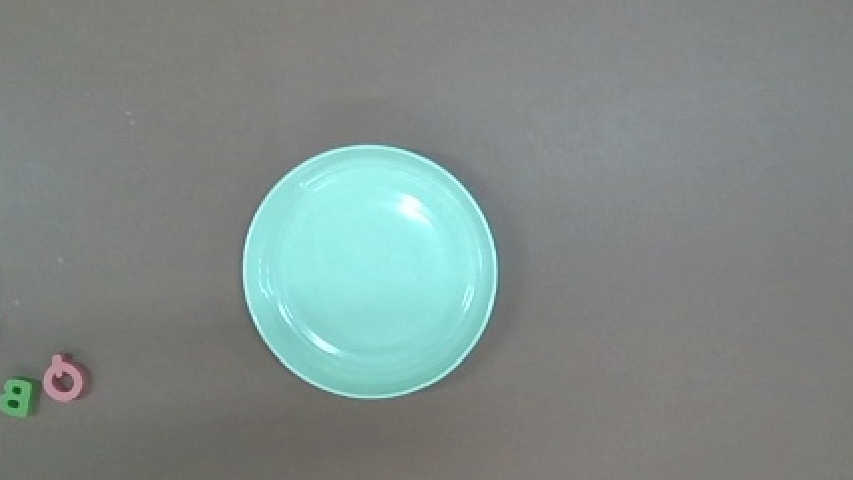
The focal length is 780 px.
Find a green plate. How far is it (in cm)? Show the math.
Position in the image: (370, 256)
Opposite edges: (243, 271), (496, 271)
Size in pixels = 496 - 243 = 253 px
True size: about 19.7 cm
Distance = focal length * true size / size in pixels = 780 * 19.7 / 253 = 60.7 cm
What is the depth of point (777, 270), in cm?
62.6
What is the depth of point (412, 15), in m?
0.61
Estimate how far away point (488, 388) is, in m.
0.64
